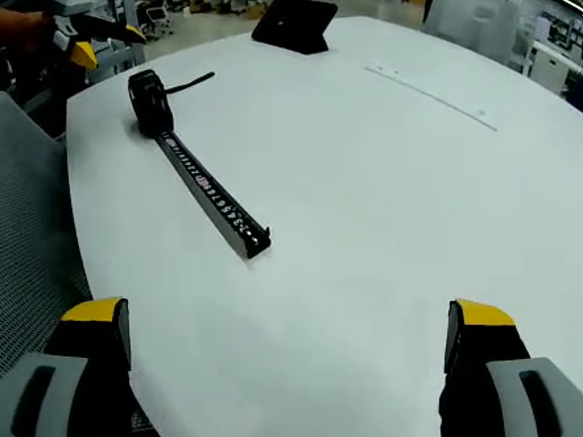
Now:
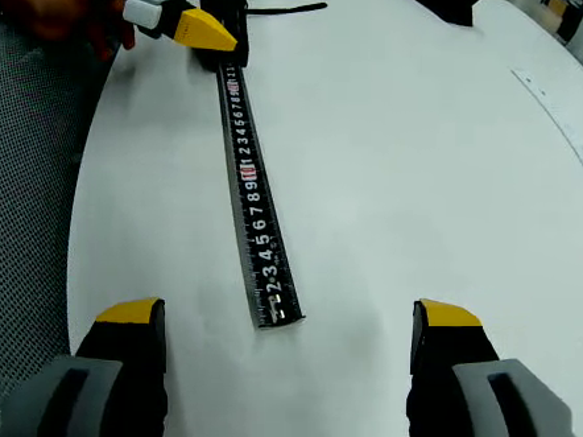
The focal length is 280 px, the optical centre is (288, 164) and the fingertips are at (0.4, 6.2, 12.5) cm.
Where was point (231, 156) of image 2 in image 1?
[195, 187]
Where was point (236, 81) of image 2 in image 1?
[172, 139]
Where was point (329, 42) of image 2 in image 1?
[225, 104]
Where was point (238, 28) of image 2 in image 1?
[162, 103]
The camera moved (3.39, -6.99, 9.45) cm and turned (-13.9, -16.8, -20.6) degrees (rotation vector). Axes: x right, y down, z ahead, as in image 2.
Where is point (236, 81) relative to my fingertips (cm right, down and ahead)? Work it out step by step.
Match in image 1: (172, 139)
Lens distortion: too large to triangulate
Estimated depth ≈ 24.2 cm
Right of the camera ≈ -4.7 cm
Down from the camera ≈ -7.5 cm
Offset = (right, down, depth) − fingertips = (-4.7, -7.5, 24.2) − (0.4, 6.2, 12.5) = (-5.1, -13.7, 11.7) cm
Between the fingers? no
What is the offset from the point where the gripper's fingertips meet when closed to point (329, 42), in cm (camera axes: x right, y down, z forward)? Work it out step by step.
Match in image 1: (225, 104)
Lens distortion: too large to triangulate
Estimated depth ≈ 29.1 cm
Right of the camera ≈ 4.6 cm
Down from the camera ≈ -13.6 cm
Offset = (right, down, depth) − fingertips = (4.6, -13.6, 29.1) − (0.4, 6.2, 12.5) = (4.2, -19.8, 16.6) cm
Between the fingers? no
